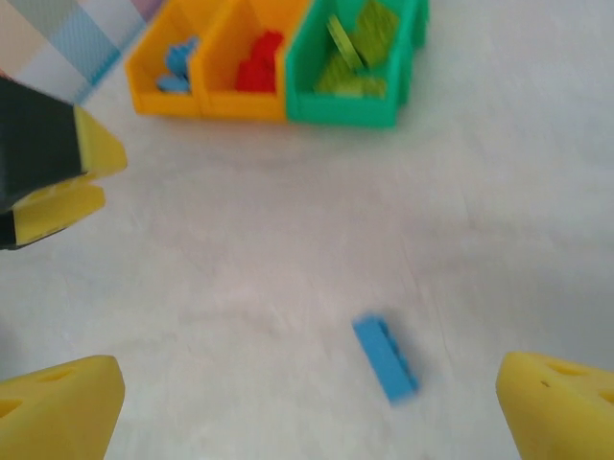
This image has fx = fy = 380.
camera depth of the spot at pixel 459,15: 45.1cm.
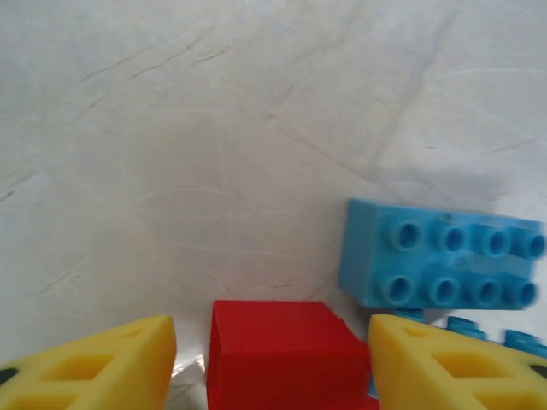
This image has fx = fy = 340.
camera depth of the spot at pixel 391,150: 11.6cm.
